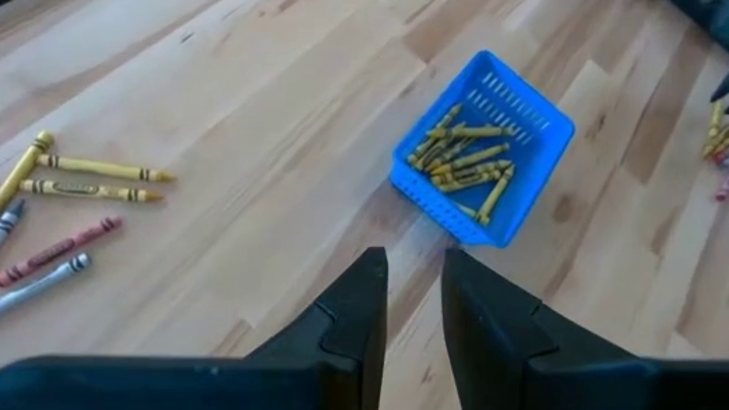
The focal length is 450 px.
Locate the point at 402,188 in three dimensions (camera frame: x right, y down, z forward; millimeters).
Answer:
(33, -14, 391)

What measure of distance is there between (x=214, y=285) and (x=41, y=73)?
0.213 m

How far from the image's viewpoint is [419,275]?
1.254 feet

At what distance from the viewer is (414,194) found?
38.3 centimetres

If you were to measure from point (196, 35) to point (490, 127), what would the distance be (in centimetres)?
28.5

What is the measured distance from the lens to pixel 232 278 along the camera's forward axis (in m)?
0.341

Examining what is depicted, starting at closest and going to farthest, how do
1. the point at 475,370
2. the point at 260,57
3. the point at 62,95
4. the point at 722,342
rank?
the point at 475,370
the point at 62,95
the point at 260,57
the point at 722,342

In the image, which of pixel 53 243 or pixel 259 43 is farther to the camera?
pixel 259 43

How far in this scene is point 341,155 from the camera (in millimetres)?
397

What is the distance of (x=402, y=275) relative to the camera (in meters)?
0.378

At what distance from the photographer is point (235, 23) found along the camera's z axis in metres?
0.410

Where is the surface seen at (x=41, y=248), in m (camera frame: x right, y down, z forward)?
(-0.221, 0.030, 0.313)

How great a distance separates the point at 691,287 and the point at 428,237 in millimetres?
296

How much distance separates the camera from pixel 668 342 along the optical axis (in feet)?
1.407

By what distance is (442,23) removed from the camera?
48.0 centimetres

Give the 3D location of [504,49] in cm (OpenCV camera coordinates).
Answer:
(15.6, -17.3, 49.3)

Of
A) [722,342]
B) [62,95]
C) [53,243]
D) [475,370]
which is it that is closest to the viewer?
[475,370]

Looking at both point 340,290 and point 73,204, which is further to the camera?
point 73,204

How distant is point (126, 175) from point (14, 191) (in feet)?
0.231

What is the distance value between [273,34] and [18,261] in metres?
0.269

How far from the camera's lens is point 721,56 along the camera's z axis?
0.605 metres

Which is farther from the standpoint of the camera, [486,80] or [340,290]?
[486,80]

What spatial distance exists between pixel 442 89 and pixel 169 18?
25.9 cm
